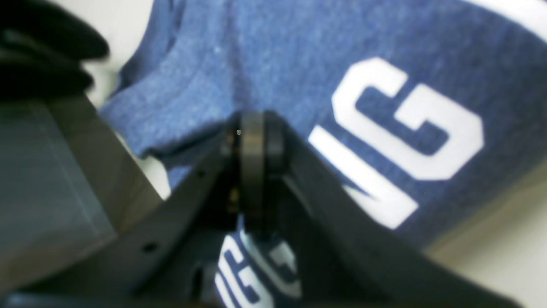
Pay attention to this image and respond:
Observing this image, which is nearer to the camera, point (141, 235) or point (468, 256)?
point (141, 235)

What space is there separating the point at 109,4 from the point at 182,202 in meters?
0.301

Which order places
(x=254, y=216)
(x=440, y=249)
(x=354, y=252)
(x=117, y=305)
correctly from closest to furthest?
(x=117, y=305), (x=354, y=252), (x=254, y=216), (x=440, y=249)

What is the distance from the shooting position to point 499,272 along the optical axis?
0.412ft

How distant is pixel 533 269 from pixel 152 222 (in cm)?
14.7

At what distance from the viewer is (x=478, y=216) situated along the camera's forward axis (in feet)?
0.426

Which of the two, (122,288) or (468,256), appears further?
(468,256)

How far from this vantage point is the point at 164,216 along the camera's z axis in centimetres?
6.6

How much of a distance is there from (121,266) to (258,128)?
0.193ft

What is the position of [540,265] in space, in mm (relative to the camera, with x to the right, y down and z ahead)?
(106, 45, 119)

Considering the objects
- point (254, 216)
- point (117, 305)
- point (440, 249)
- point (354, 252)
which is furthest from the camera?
point (440, 249)

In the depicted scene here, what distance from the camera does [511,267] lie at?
0.124 m

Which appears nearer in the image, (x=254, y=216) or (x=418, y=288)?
(x=418, y=288)

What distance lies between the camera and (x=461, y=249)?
0.132 metres

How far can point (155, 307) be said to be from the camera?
1.47 inches

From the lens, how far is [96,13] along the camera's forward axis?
0.954ft

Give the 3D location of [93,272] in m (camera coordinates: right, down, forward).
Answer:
(-0.032, 0.021, 0.050)

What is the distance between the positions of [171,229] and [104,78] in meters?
0.279

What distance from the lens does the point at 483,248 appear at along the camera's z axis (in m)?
0.129

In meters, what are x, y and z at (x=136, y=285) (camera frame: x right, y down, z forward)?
(-0.023, 0.022, 0.048)

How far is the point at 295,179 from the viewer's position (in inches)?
3.27
